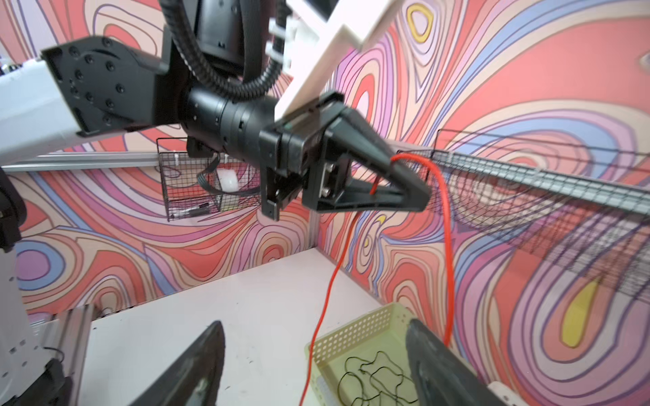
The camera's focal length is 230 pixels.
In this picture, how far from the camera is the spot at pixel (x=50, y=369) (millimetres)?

around 333 millimetres

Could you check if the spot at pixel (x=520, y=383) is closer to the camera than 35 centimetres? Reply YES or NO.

NO

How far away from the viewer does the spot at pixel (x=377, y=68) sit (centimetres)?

around 69.1 centimetres

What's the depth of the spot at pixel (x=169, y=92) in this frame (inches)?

around 7.0 inches

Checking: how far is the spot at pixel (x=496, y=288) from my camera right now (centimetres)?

around 50.9 centimetres

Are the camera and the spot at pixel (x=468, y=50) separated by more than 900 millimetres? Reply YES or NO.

NO

